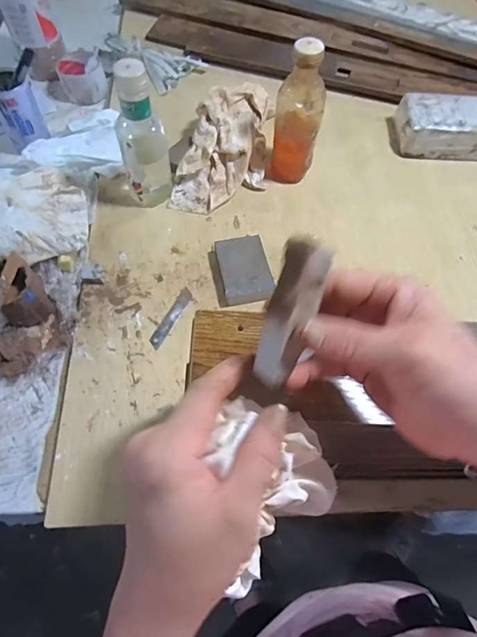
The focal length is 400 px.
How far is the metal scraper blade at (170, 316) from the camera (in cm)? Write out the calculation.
Opposite edges: (189, 291), (152, 347)
Physical span ≈ 9.3 cm
Span in pixels = √((189 - 152)² + (347 - 291)²) = 67 px
Depth = focal length · physical span / span in pixels = 400 · 9.3 / 67 = 55.5 cm
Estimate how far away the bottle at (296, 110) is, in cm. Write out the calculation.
Opposite edges: (308, 37), (290, 184)
Physical span ≈ 22.3 cm
Span in pixels = √((308 - 290)² + (184 - 37)²) = 148 px
Depth = focal length · physical span / span in pixels = 400 · 22.3 / 148 = 60.3 cm
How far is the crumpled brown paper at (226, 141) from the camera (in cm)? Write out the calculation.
Opposite edges: (238, 85), (207, 215)
Physical span ≈ 21.6 cm
Span in pixels = √((238 - 207)² + (215 - 85)²) = 134 px
Depth = focal length · physical span / span in pixels = 400 · 21.6 / 134 = 64.5 cm
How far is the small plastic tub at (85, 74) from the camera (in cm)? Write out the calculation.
Opposite edges: (73, 51), (93, 105)
Physical span ≈ 10.9 cm
Span in pixels = √((93 - 73)² + (105 - 51)²) = 58 px
Depth = focal length · physical span / span in pixels = 400 · 10.9 / 58 = 75.2 cm
